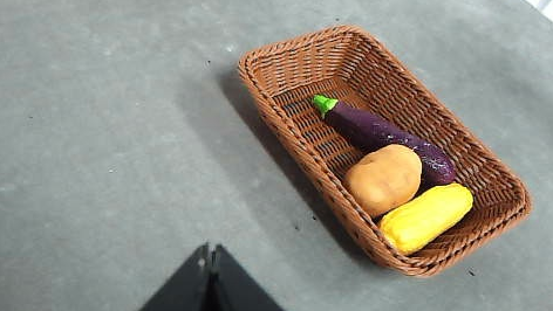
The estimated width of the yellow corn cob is 37 mm.
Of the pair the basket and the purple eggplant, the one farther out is the basket.
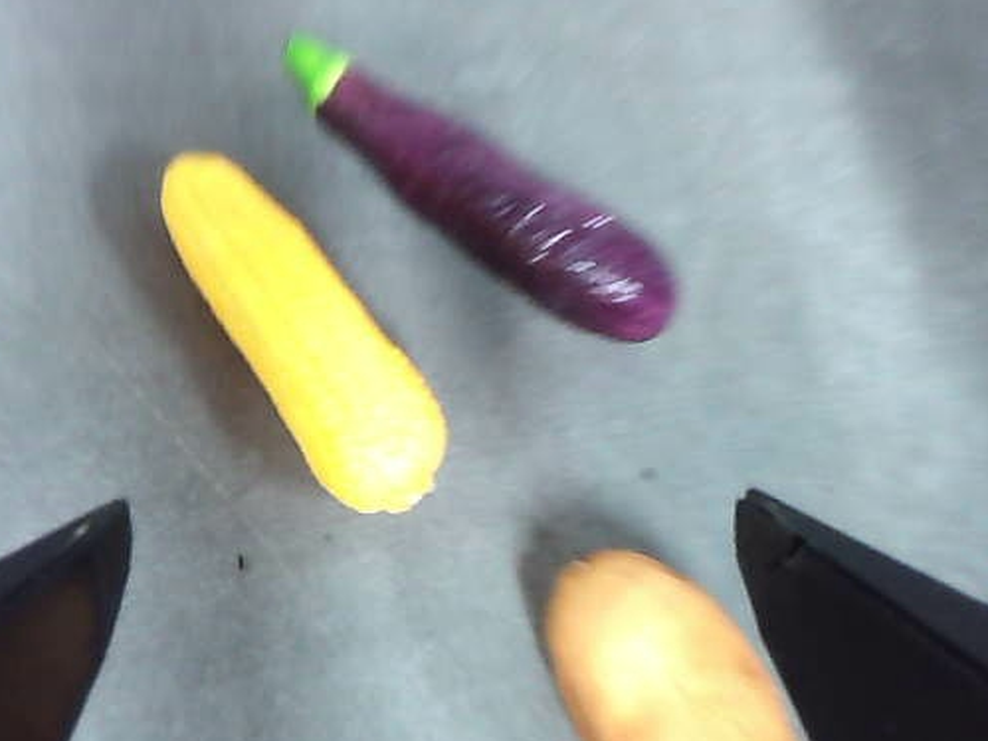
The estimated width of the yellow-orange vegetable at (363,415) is 40 mm.
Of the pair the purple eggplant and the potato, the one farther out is the purple eggplant.
